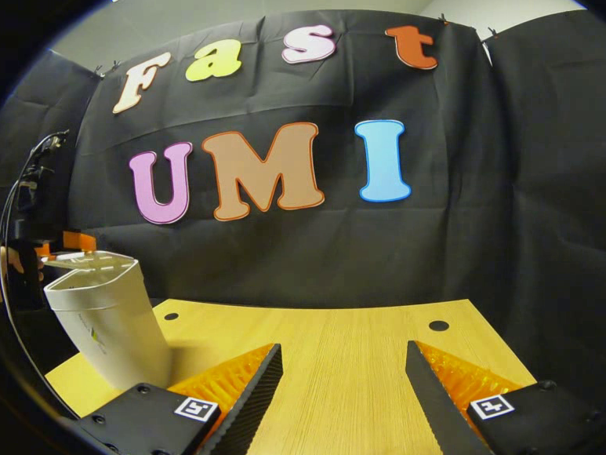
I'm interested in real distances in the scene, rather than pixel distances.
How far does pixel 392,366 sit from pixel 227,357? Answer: 0.379 meters
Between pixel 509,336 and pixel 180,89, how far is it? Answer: 1.638 meters
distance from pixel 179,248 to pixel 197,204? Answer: 0.199 meters
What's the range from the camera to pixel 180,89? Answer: 0.793 meters
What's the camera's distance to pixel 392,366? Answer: 0.429 meters
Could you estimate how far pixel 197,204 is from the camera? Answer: 0.843 meters
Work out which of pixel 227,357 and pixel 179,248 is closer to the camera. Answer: pixel 227,357
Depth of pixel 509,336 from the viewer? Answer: 0.640 meters
